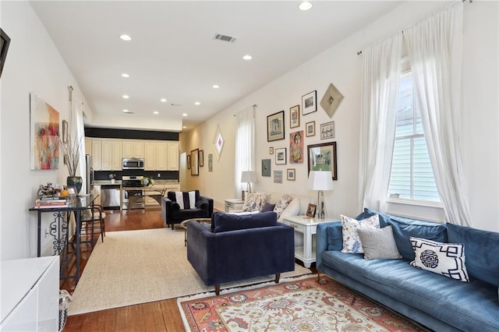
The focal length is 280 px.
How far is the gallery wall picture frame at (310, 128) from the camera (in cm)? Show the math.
Edges: (310, 121), (310, 136)
True size ~ 25.4 cm
Size in the image = 136 - 121 = 15 px
Depth = focal length * true size / size in the image = 280 * 25.4 / 15 = 474.1 cm
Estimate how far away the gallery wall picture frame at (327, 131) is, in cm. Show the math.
Edges: (327, 122), (327, 139)
True size ~ 26.5 cm
Size in the image = 139 - 122 = 17 px
Depth = focal length * true size / size in the image = 280 * 26.5 / 17 = 436.5 cm
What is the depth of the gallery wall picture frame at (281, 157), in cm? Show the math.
Edges: (280, 147), (280, 165)
True size ~ 33.4 cm
Size in the image = 165 - 147 = 18 px
Depth = focal length * true size / size in the image = 280 * 33.4 / 18 = 519.6 cm
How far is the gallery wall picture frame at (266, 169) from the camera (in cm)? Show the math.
Edges: (266, 158), (266, 176)
True size ~ 38.5 cm
Size in the image = 176 - 158 = 18 px
Depth = focal length * true size / size in the image = 280 * 38.5 / 18 = 598.9 cm
